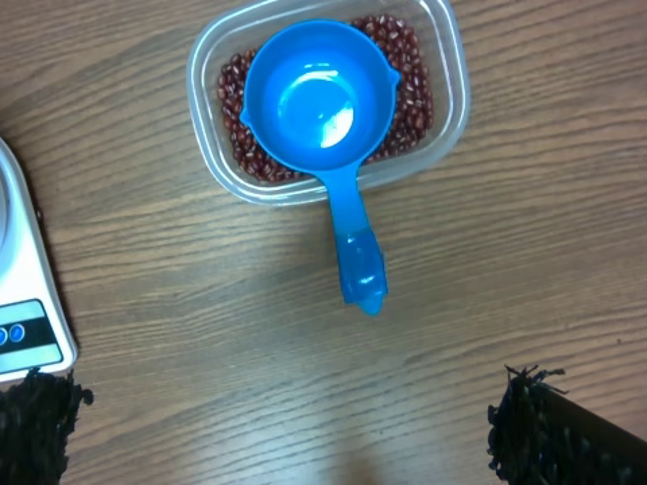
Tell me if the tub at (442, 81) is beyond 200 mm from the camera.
yes

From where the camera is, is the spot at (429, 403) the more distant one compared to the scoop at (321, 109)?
yes

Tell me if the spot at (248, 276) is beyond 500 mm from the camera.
no

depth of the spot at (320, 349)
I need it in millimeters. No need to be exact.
350 mm

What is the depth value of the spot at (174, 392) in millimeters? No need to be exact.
349 mm

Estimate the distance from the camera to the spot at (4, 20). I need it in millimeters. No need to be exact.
304 mm

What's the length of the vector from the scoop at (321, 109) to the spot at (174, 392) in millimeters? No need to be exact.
250 mm

